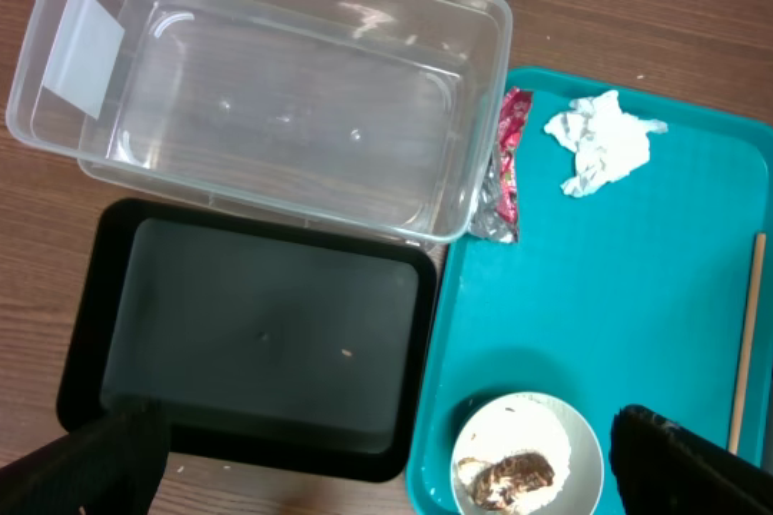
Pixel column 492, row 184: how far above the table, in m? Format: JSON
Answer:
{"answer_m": 0.024}
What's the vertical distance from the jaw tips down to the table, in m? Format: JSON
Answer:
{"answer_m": 0.310}
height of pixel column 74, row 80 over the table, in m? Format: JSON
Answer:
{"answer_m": 0.065}
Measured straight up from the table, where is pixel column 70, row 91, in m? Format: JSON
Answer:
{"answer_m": 0.065}
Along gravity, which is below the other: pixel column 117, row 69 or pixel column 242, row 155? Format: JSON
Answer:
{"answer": "pixel column 242, row 155"}
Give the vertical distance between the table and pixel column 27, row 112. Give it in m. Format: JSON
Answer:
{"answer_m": 0.090}
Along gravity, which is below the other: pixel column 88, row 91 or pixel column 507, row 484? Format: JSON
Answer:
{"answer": "pixel column 507, row 484"}
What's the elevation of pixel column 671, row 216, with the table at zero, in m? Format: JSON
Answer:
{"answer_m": 0.000}
